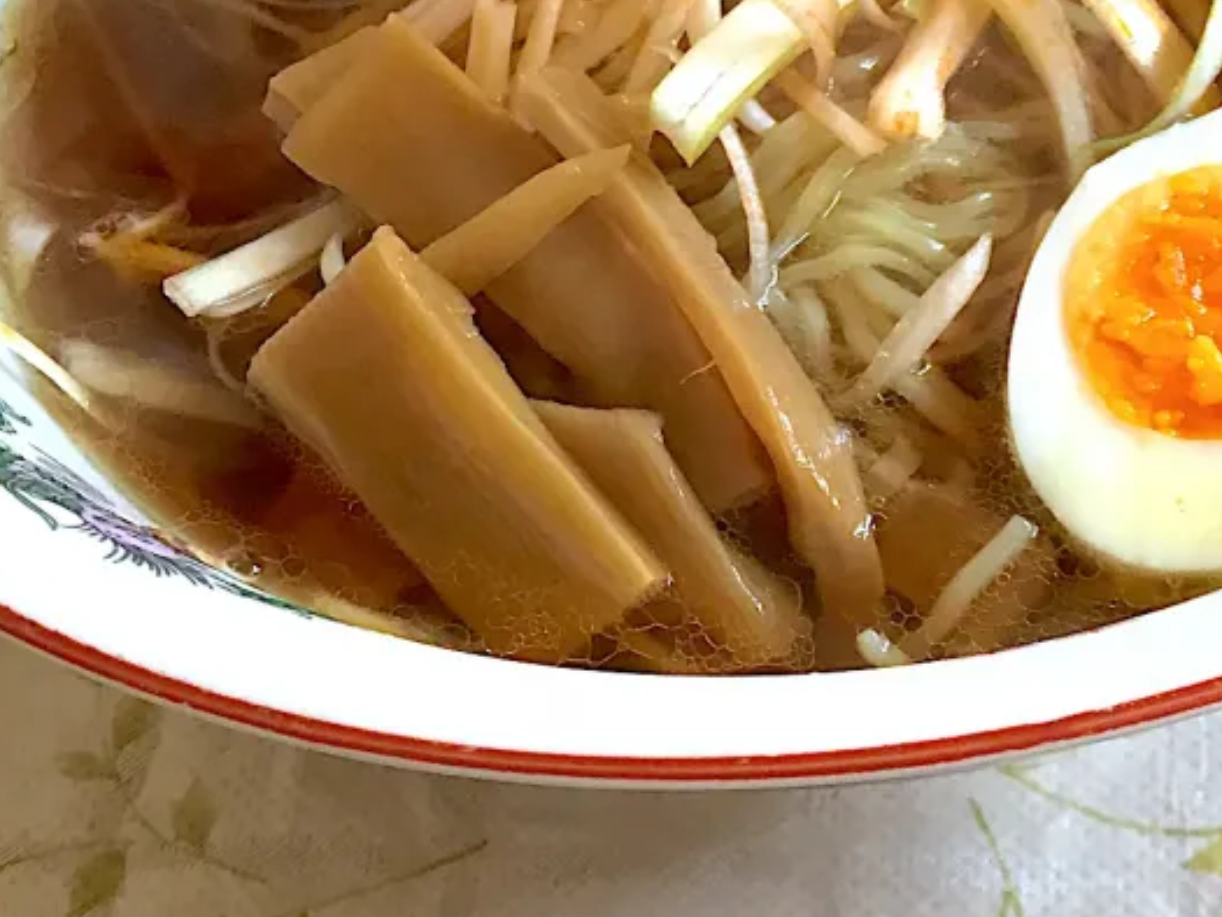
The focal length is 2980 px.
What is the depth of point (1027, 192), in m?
0.31
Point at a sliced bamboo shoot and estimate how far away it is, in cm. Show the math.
Position in the image: (729, 345)
Endpoints: (552, 66), (878, 610)
Size in pixels = √((878 − 552)² + (610 − 66)²) = 634 px
Physical size ≈ 6.1 cm
Distance = focal length × physical size / size in pixels = 2980 × 6.1 / 634 = 28.7 cm
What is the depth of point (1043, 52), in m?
0.31
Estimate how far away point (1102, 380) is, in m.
0.28
